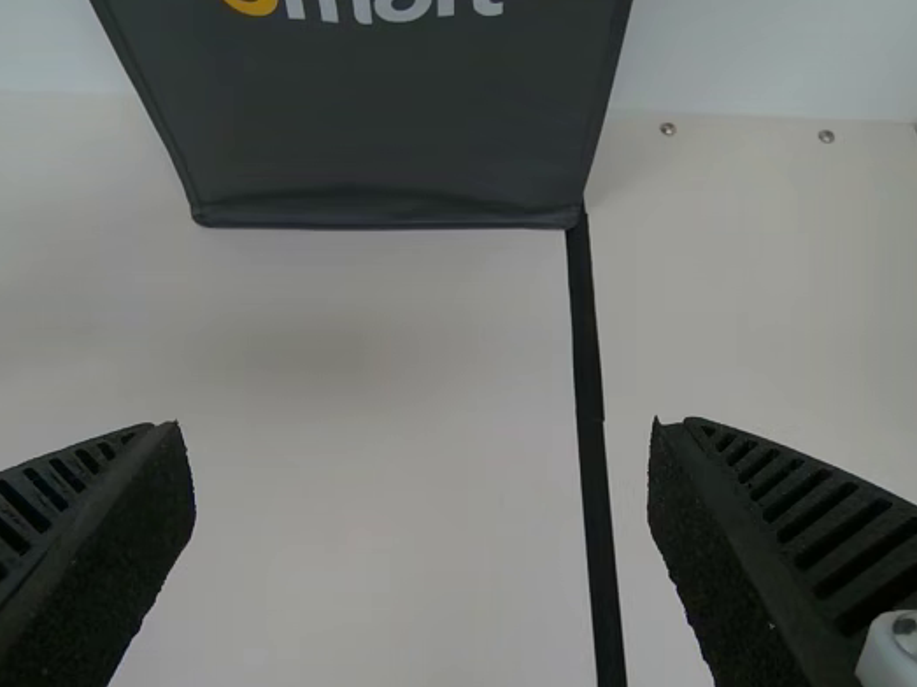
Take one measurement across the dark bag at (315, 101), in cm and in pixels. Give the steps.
Real span ≈ 28.9 cm
Endpoints: (144, 101), (605, 101)
Span in pixels = 605 - 144 = 461 px
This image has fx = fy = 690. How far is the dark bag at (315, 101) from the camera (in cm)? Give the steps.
Depth = focal length × real span / span in pixels = 690 × 28.9 / 461 = 43.3 cm
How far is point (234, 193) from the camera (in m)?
0.502
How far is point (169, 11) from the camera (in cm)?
36.5
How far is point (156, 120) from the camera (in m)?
0.442
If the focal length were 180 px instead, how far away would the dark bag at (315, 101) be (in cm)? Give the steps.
Depth = focal length × real span / span in pixels = 180 × 28.9 / 461 = 11.3 cm
